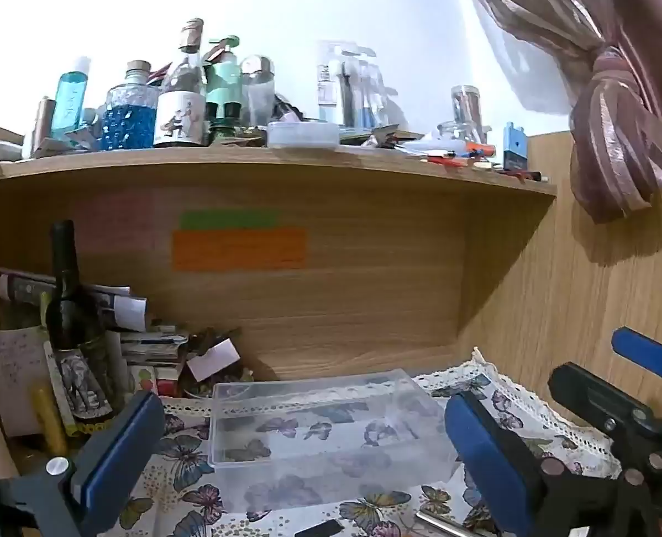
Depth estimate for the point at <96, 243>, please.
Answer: The depth is 0.431 m.
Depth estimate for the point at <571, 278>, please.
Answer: The depth is 0.394 m.
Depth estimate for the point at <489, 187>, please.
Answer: The depth is 0.417 m.
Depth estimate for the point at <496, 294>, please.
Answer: The depth is 0.547 m.
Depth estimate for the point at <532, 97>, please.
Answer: The depth is 0.474 m.
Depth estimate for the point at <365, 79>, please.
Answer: The depth is 0.490 m.
